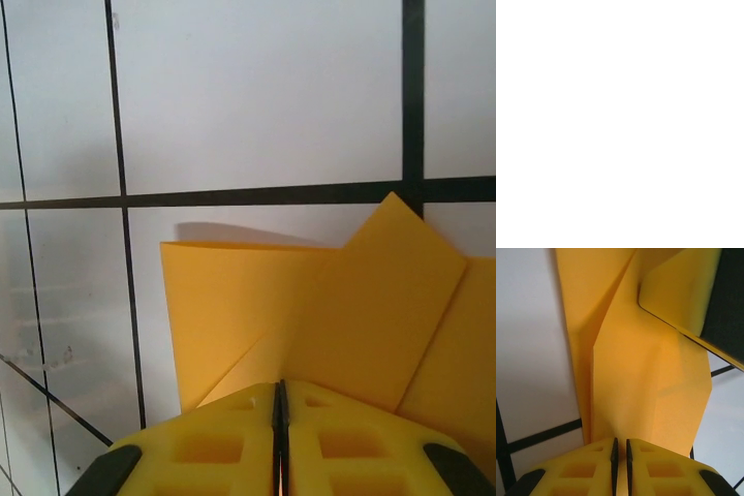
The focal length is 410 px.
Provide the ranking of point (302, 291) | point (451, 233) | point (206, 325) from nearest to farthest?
point (451, 233)
point (302, 291)
point (206, 325)

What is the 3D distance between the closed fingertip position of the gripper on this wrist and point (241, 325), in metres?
0.02

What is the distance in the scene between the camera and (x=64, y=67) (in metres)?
0.16

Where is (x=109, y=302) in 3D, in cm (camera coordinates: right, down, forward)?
(-5.2, 2.1, 15.7)

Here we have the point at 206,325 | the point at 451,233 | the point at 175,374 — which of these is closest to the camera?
the point at 451,233

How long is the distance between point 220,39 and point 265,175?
0.04 m

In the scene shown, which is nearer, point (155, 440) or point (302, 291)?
point (155, 440)

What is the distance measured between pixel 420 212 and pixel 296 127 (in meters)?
0.03

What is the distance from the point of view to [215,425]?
71mm

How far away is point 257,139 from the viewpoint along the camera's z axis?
0.306ft

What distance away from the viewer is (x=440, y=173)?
0.07m

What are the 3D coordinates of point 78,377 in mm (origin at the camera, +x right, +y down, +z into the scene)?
(-76, 59, 188)

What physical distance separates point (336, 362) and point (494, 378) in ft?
0.10

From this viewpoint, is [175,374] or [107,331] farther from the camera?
[107,331]

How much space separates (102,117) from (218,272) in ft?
0.25

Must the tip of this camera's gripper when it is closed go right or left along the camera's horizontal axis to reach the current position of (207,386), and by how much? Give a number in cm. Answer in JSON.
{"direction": "left", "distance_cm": 1.9}

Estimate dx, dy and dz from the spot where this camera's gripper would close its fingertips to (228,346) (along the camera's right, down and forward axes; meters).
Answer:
(-0.012, -0.010, 0.012)

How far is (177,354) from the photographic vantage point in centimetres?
12.2

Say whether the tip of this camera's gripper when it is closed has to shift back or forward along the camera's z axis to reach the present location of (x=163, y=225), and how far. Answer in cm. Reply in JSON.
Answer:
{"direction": "forward", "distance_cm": 3.2}

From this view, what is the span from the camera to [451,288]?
0.216 ft

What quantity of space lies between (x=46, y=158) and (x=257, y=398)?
0.506 feet

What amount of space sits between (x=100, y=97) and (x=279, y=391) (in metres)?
0.12

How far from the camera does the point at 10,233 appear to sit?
0.23 meters

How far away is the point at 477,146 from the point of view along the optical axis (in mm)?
61

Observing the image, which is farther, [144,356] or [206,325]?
[144,356]

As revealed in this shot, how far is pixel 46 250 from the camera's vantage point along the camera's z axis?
0.650 feet

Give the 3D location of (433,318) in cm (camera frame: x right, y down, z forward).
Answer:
(3.2, 1.2, 6.8)
